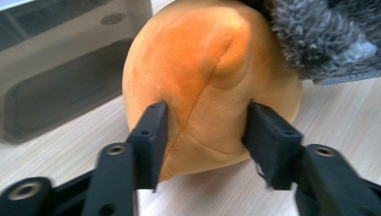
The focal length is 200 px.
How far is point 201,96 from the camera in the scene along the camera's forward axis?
0.094 meters

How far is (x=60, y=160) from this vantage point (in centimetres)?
18.7

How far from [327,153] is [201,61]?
5.9cm

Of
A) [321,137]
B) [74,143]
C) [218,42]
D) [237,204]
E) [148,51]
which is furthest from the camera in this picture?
[74,143]

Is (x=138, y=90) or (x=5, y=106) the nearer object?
(x=138, y=90)

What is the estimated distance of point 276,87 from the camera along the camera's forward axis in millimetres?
108

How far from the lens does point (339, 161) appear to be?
0.062 meters

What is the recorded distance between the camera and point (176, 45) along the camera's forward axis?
0.092 metres

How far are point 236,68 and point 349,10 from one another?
0.072 metres

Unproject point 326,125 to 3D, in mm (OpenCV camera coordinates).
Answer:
(129, 17, 184)

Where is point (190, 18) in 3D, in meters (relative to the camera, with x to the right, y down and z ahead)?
(0.000, -0.042, 0.091)

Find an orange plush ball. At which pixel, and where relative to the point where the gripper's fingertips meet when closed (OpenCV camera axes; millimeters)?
[202, 68], offset (-4, -25, -27)

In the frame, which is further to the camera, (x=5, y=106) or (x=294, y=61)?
(x=5, y=106)

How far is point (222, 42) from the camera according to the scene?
8.2cm

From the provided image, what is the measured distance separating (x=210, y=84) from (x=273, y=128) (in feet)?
0.110

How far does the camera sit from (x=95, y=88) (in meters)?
0.249

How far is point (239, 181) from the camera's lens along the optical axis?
0.159 meters

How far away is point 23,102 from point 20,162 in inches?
2.38
